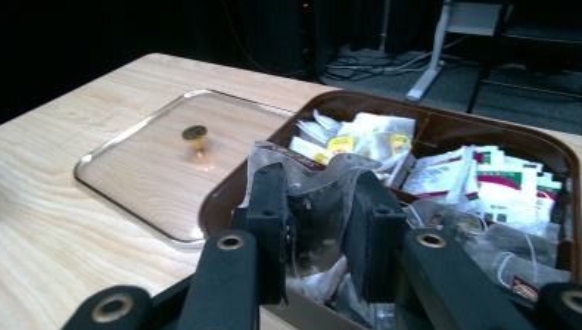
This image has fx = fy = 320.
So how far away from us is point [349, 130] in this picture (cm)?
35.2 centimeters.
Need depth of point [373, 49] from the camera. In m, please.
2.137 meters.
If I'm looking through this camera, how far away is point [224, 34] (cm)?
164.7 centimeters.
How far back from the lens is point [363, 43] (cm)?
212.8 centimeters.
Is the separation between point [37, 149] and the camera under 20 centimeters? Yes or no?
No.
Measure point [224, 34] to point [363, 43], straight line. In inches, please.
37.8 inches.
